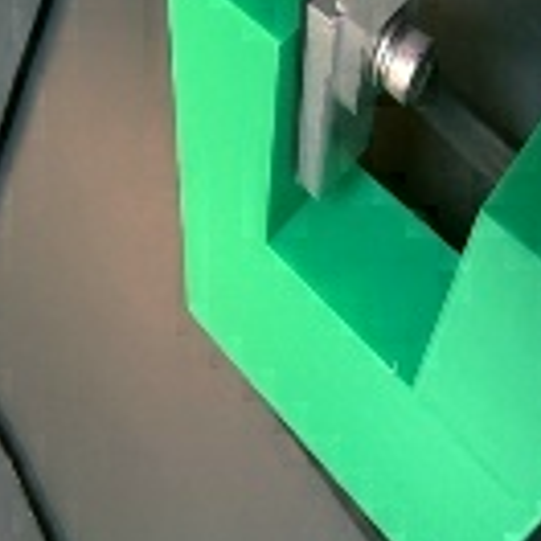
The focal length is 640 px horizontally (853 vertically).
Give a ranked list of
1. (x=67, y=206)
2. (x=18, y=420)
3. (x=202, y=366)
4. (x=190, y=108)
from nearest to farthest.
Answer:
1. (x=190, y=108)
2. (x=202, y=366)
3. (x=67, y=206)
4. (x=18, y=420)

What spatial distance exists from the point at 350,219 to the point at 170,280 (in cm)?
12.8

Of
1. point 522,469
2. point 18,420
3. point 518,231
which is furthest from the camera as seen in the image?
point 18,420

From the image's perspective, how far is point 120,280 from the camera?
280mm

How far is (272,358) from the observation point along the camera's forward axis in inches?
6.74

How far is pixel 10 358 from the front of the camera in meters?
0.33

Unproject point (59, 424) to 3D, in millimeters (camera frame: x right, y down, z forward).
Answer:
(-102, 56, 305)

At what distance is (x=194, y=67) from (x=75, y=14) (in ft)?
0.60

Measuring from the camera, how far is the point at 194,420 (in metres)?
0.26

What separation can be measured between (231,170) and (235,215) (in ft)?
0.04

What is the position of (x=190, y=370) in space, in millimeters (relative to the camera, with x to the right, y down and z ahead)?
(-33, 30, 260)

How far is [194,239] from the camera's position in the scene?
0.562ft

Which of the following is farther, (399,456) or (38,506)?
(38,506)

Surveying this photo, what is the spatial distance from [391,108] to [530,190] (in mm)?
104

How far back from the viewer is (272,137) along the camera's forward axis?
12.8 centimetres

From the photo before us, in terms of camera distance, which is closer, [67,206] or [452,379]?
[452,379]

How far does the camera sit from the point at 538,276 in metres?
0.10

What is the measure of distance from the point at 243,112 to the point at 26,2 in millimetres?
209

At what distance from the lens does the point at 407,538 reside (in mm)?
162

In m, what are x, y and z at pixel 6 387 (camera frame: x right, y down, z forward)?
(-0.139, 0.046, 0.328)

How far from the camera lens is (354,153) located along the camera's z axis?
13.8 centimetres

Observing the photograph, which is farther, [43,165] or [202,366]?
[43,165]

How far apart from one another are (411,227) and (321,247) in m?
0.02
